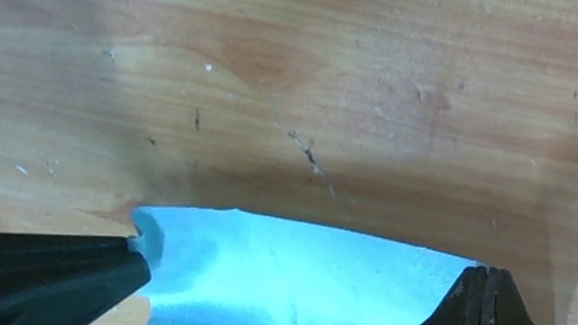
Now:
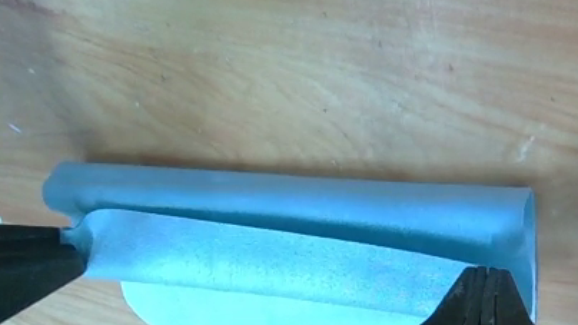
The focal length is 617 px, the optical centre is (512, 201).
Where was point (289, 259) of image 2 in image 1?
out of view
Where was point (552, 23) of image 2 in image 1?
[570, 260]
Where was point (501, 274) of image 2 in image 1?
on the gripper
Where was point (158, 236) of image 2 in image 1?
out of view
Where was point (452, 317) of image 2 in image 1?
on the gripper
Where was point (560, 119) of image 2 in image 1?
out of view
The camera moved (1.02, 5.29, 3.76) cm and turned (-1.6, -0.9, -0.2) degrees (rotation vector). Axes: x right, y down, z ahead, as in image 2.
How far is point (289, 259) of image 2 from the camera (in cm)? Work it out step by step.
Same point in image 1: out of view, so can't triangulate
Estimated depth ≈ 16.1 cm
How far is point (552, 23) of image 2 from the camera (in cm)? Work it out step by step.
Same point in image 1: (570, 260)
Lens distortion: small
With the camera's turn undone = (570, 260) rotated by (1.6, 0.9, 0.2) degrees = (579, 243)
Shift in y = 243 - 23 = 220 px
Pixels from centre = 243 - 201 = 42 px
Depth = (focal length × move down - pixels from centre × move ahead) / shift = (617 × 5.29 - 42 × 3.76) / 220 = (3263.93 - 157.92) / 220 = 3106.01 / 220 = 14.1 cm
